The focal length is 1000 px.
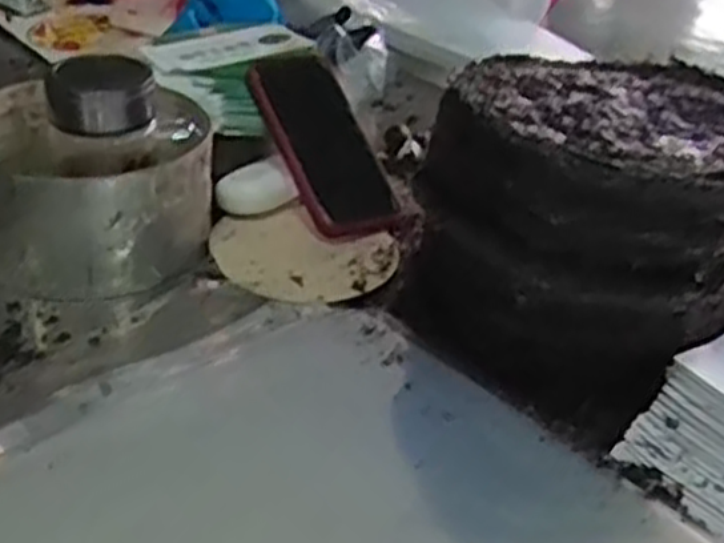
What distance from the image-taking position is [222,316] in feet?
2.272

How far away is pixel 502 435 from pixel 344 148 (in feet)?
1.041

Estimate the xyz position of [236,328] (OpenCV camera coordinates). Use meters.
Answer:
(-0.087, 0.039, 0.684)

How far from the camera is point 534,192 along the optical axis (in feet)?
1.881

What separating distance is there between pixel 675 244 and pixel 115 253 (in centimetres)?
37.1

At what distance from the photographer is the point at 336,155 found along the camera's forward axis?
0.813 m

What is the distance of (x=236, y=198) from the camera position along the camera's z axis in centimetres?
79.8

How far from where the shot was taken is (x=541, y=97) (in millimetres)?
652

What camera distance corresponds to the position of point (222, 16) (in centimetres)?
106.9

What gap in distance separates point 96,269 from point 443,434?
11.00 inches

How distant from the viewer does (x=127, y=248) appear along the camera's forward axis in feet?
2.295

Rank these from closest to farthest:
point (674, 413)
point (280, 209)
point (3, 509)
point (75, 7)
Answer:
point (3, 509) → point (674, 413) → point (280, 209) → point (75, 7)

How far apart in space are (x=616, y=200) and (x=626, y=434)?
0.461 ft

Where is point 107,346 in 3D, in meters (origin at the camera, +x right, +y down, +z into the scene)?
(-0.170, 0.050, 0.655)

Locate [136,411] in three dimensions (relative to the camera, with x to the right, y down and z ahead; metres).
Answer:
(-0.137, 0.085, 0.597)

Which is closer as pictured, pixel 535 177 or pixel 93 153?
pixel 535 177

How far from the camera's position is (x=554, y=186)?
56.7 cm

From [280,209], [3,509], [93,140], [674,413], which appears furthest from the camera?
[280,209]

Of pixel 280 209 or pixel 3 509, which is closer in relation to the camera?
pixel 3 509

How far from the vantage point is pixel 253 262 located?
0.738 m

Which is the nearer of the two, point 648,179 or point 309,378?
point 648,179

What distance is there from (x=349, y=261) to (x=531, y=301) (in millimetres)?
179

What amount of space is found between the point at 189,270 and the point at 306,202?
11.0cm
